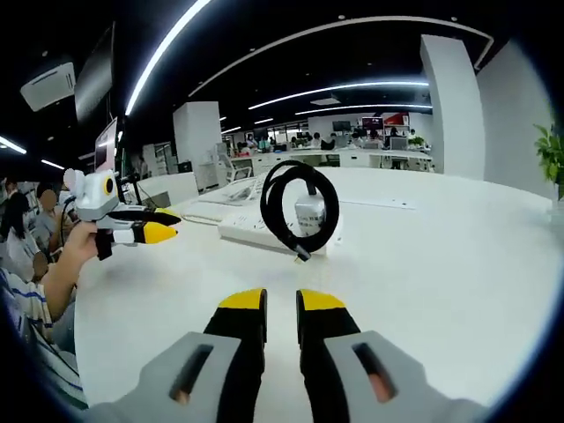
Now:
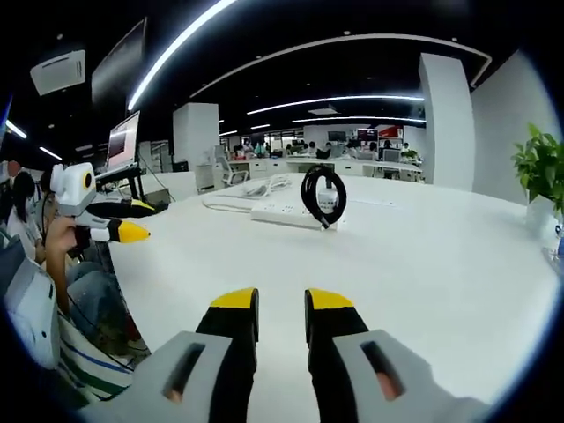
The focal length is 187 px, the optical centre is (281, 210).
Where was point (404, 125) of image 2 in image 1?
[409, 112]
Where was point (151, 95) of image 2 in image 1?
[147, 98]
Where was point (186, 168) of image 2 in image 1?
[189, 168]
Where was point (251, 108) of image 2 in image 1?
[252, 103]
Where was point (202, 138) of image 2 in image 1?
[203, 137]
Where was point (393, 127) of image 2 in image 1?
[398, 114]
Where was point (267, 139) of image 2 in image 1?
[271, 133]
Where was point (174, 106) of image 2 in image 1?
[173, 106]
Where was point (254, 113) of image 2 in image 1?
[255, 107]
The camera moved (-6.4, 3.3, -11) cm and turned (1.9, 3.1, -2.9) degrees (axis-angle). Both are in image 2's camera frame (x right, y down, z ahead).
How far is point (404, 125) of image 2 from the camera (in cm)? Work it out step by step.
Match in image 1: (409, 112)
Lens distortion: too large to triangulate
Depth ≈ 431.0 cm
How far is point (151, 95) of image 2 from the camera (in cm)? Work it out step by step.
Match in image 1: (147, 98)
Lens distortion: too large to triangulate
Depth ≈ 311.6 cm
